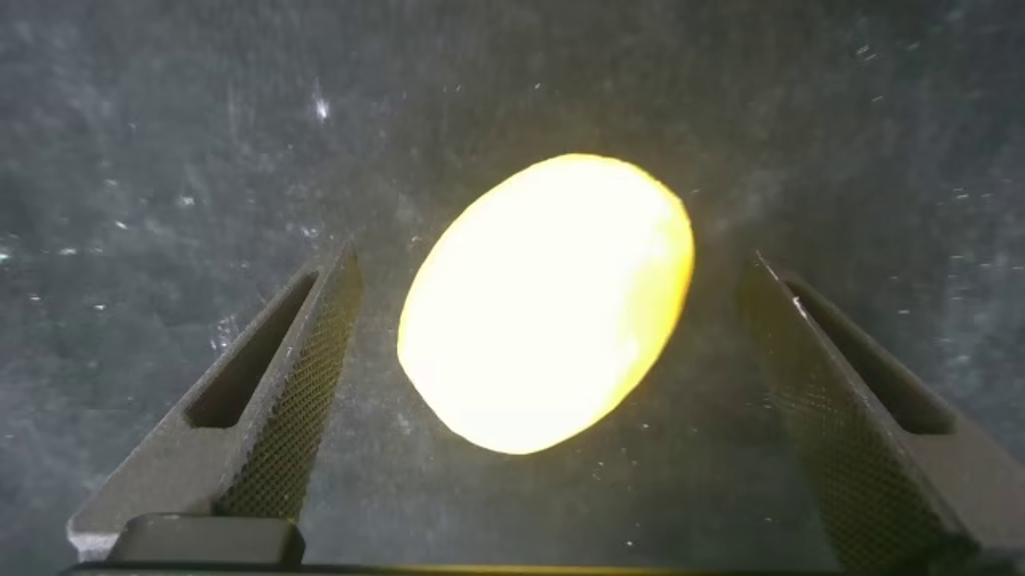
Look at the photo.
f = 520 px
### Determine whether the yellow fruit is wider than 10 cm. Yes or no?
no

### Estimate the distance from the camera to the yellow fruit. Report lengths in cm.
11.8

